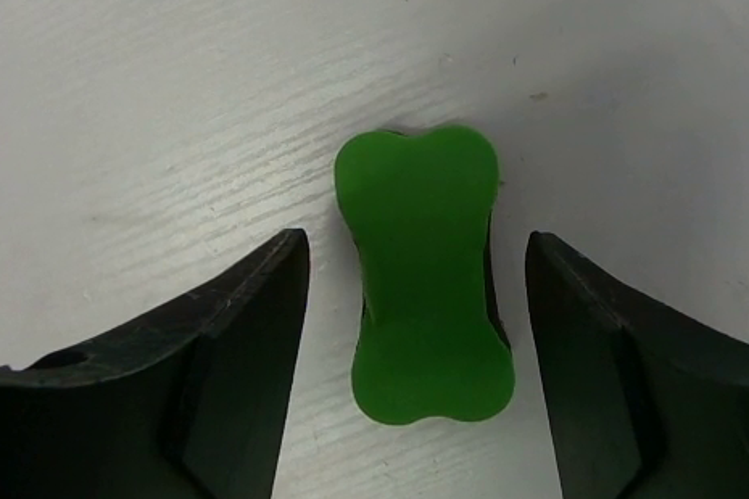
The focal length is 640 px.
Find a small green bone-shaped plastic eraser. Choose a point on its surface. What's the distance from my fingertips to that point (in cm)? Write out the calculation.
Where the fingertips would meet: at (404, 235), depth ≈ 14.9 cm
Small green bone-shaped plastic eraser: at (424, 303), depth ≈ 15.1 cm
Ahead = object depth - fingertip depth = 15.1 - 14.9 = 0.2 cm
Right of the fingertips ≈ 0.5 cm
Down from the fingertips ≈ 1.6 cm
Total distance = √(ahead² + right² + down²) = √(0.2² + 0.5² + 1.6²) = 1.7 cm
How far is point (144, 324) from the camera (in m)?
0.089
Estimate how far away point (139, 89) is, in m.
0.168
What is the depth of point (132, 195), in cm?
17.1
